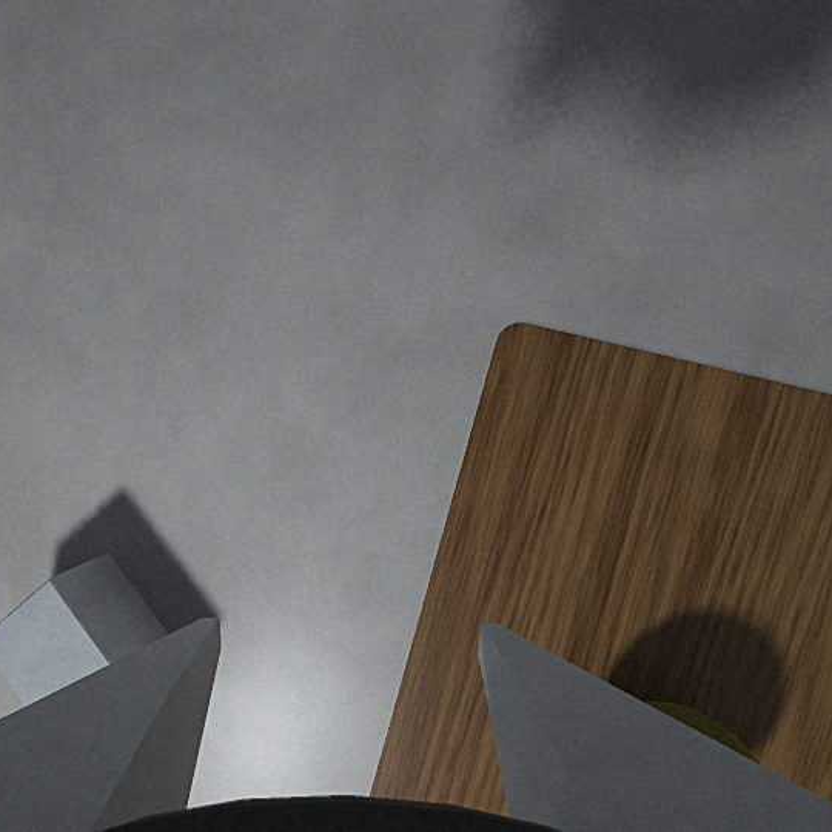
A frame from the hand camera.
What is the lateral distance, with direction, from the gripper tips to point (156, 91) (metres)? -> left 0.100
Which one are the fingertips closer to: the block at (71, 629) or point (65, 204)? -> block at (71, 629)
Gripper-to-point (87, 185) alignment offset, please. (Unit: metres) -> left 0.138; up 0.091
Teleop check — nudging the hand 0.5m forward, would it still be short of point (87, 185)? Answer yes or no. -> no
How far away along the pointing direction is point (156, 91) from the gripper fingertips (metres)? -> 0.234
